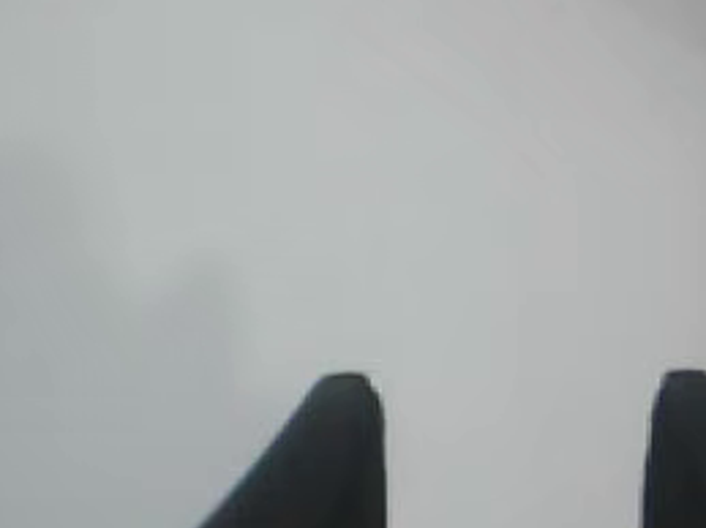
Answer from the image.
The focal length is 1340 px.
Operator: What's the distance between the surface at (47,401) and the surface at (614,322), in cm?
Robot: 12.6 cm
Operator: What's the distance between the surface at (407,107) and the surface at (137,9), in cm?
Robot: 8.1 cm
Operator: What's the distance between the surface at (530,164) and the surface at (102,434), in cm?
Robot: 11.8 cm
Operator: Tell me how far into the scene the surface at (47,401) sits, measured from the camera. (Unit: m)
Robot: 0.305 m
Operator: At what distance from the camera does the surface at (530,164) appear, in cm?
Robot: 33.0 cm
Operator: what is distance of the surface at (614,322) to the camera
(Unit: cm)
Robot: 30.6 cm
